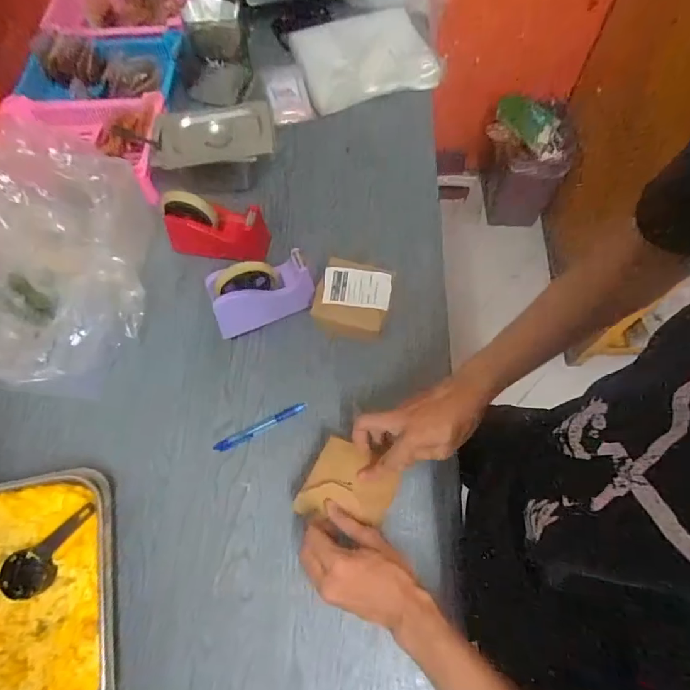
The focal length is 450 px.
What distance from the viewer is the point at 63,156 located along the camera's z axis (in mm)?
674

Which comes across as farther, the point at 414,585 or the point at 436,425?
the point at 436,425

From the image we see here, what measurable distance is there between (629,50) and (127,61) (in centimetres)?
131.6

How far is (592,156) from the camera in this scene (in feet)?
4.880

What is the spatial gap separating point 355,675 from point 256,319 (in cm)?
47.6

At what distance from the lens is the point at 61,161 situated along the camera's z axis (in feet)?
2.227

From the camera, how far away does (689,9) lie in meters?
1.256

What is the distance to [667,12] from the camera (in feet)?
4.126

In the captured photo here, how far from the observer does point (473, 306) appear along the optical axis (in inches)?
69.54

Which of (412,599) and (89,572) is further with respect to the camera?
(89,572)

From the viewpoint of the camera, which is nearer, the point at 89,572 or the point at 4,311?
the point at 89,572

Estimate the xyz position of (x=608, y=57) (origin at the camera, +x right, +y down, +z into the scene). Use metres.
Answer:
(0.751, -0.818, 1.342)

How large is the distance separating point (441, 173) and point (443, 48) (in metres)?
0.416

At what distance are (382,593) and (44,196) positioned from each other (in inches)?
30.26

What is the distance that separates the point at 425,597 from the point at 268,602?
222 millimetres

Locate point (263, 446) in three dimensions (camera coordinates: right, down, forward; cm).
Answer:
(-11.4, 14.3, 62.7)

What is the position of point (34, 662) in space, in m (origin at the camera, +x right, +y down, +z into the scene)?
(-0.356, 0.364, 0.500)

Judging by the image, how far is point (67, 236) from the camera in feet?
2.169

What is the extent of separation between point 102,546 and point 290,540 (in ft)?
0.740

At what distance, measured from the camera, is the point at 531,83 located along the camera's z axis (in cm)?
157.2

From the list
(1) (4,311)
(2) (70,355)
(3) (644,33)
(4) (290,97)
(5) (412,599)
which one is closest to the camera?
(5) (412,599)

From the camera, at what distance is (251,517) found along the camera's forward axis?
0.585 m

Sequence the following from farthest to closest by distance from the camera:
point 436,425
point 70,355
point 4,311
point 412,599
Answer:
point 4,311 > point 70,355 > point 436,425 > point 412,599
